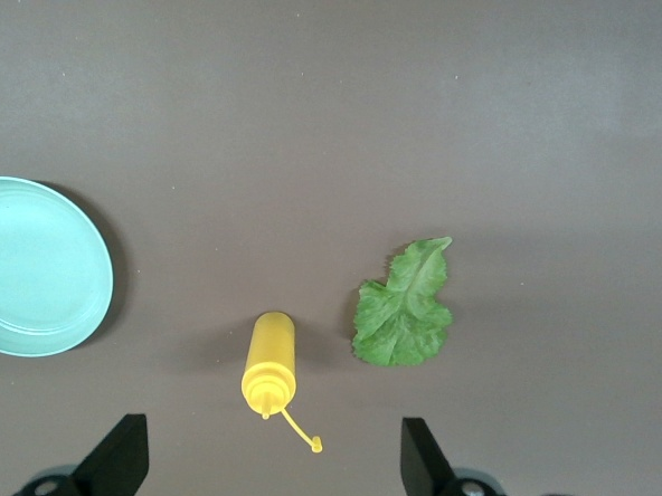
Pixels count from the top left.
Q1. If a right-to-left scan line sweeps across the photo, does it pass the gripper after or before the leaf?
Options: before | after
A1. after

Q2. If this photo were cropped to just its left half, would most of the mint green plate @ (29, 268) survive the crop?
Options: yes | no
A2. yes

Q3. To slide the yellow squeeze bottle @ (267, 380) toward the leaf, which way should I push it, right or left, from the camera's view?
Options: right | left
A3. right

Q4. If the robot grabbed at the view's centre and missed the mint green plate @ (29, 268), which way should the next attempt move, right or left?
Options: left | right
A4. left

